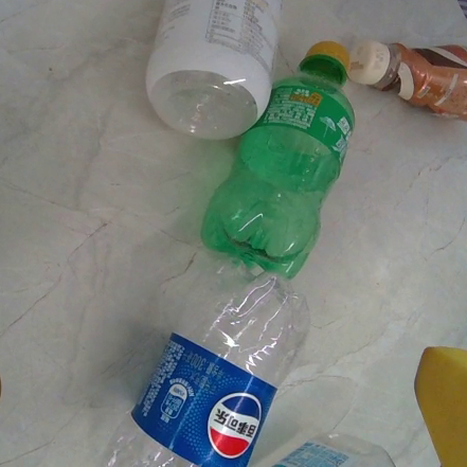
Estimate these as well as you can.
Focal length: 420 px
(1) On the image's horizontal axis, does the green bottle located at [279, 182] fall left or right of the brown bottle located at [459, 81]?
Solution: left
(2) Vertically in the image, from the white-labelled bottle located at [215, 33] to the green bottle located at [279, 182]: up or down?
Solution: down
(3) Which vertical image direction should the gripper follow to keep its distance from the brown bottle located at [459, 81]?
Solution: down
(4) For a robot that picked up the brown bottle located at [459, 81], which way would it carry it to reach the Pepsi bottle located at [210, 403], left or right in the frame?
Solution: left
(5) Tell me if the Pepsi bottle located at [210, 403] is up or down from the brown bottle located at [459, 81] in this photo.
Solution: down
